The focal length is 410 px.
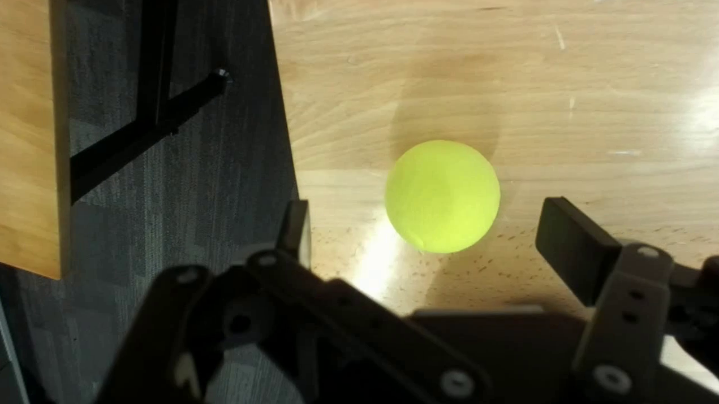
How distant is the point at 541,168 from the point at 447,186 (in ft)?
0.236

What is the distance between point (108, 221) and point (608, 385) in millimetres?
1525

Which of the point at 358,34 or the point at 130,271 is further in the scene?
the point at 130,271

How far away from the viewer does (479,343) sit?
8.4cm

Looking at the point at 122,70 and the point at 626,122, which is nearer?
the point at 626,122

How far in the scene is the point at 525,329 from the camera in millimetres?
88

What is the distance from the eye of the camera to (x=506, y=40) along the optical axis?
213 mm

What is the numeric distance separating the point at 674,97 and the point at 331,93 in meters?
0.179

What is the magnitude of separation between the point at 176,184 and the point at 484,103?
117.9 centimetres

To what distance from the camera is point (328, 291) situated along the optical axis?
0.297 ft

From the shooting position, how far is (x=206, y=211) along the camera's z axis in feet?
4.129

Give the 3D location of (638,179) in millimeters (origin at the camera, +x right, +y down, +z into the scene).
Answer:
(157, -12, 233)

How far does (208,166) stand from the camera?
1.191 meters

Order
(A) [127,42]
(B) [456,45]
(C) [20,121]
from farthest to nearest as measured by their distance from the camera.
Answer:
(A) [127,42] > (C) [20,121] > (B) [456,45]

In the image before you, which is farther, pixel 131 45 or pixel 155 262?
pixel 155 262

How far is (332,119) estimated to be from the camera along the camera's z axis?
0.796 feet

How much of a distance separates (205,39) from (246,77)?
131mm

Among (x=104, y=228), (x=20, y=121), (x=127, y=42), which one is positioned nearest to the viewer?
(x=20, y=121)

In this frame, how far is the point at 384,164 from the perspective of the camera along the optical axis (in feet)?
0.820

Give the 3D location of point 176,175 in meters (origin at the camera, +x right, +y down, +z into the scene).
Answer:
(-0.536, -0.078, 1.220)

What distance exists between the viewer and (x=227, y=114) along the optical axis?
3.654ft

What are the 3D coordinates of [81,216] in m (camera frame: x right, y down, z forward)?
(-0.897, 0.046, 1.345)

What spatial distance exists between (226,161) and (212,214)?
0.186 metres
